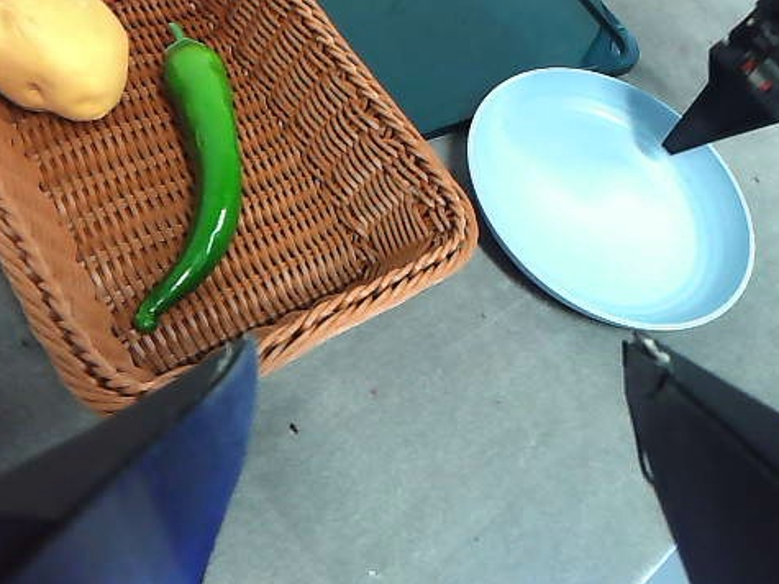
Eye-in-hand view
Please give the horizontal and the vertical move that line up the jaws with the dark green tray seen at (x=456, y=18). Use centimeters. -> Right by 0.9 centimetres, up by 1.2 centimetres
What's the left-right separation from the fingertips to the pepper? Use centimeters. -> Left by 12.0 centimetres
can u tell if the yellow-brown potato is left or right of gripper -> Left
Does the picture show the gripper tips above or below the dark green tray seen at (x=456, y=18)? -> Below
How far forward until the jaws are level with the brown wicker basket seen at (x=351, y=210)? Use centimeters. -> Approximately 26.9 centimetres
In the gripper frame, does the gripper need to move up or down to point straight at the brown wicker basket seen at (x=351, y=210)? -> Down
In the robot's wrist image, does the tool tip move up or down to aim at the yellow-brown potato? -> Up
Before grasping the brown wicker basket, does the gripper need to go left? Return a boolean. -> True
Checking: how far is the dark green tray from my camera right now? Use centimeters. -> Approximately 54.6 centimetres
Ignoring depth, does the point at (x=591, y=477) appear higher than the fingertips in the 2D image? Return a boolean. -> False
